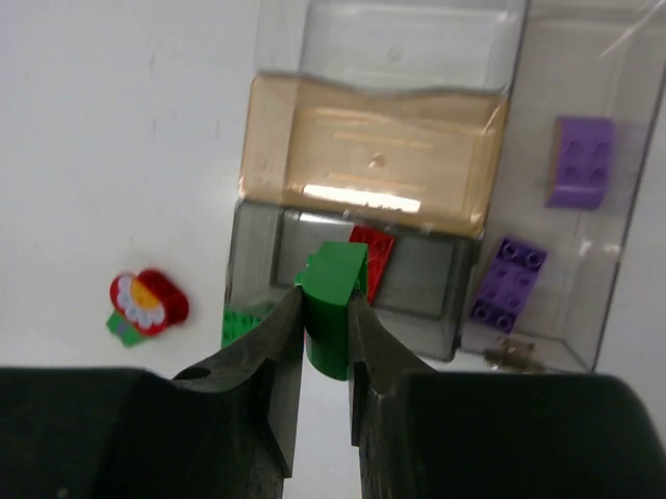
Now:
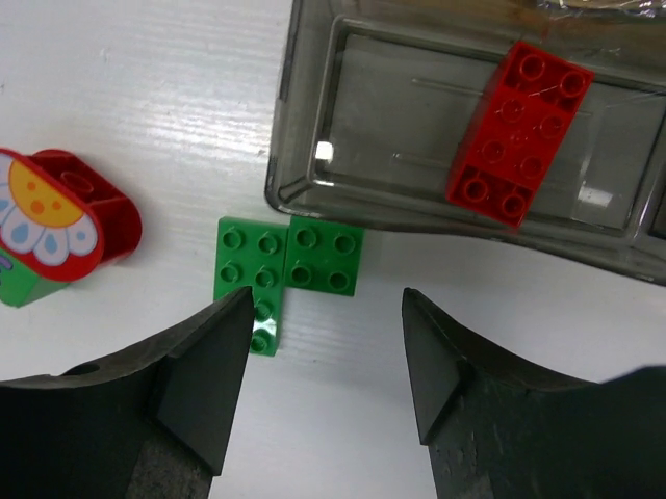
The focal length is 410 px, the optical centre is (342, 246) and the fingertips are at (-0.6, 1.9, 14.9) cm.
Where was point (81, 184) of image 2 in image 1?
[160, 288]
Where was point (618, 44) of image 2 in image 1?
[396, 221]
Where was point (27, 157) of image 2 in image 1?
[138, 277]
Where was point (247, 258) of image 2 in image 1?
[236, 327]
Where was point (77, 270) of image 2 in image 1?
[155, 331]
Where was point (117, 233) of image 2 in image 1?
[175, 312]
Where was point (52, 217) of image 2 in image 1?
[146, 305]
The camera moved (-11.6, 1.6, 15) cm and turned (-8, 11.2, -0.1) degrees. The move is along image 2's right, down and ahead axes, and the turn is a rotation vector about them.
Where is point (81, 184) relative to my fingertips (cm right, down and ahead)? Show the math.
Same point in image 1: (160, 288)
Lens distortion: small
Without the rotation = (160, 288) rotated by (8, -11.2, 0.1) degrees = (55, 232)
Parallax in y = 232 - 184 = 48 px
Pixels from centre = 232 - 246 = -14 px
Depth = (focal length * move down - pixels from centre * move ahead) / parallax = (410 * 1.6 - (-14) * 15) / 48 = (656 - (-210)) / 48 = 866 / 48 = 18.0 cm
Right of the camera: about -11.6 cm
Down from the camera: about -2.8 cm
Offset = (right, down, depth) - fingertips = (-11.6, -2.8, 18.0) - (-0.6, 1.9, 14.9) = (-11.0, -4.7, 3.1) cm
If I closed now, would that point be between the fingertips? no
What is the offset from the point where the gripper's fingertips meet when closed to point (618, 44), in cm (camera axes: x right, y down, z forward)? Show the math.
Same point in image 1: (396, 221)
Lens distortion: small
Without the rotation = (396, 221) rotated by (8, -11.2, 0.1) degrees = (316, 163)
Parallax in x = 316 - 618 = -302 px
Pixels from centre = 316 - 342 = -26 px
Depth = (focal length * move right - pixels from centre * move ahead) / parallax = (410 * (-11.6) - (-26) * 15) / (-302) = (-4756 - (-390)) / (-302) = -4366 / (-302) = 14.5 cm
Right of the camera: about 9.9 cm
Down from the camera: about -7.3 cm
Offset = (right, down, depth) - fingertips = (9.9, -7.3, 14.5) - (-0.6, 1.9, 14.9) = (10.5, -9.2, -0.4) cm
If I closed now, would that point be between the fingertips? no
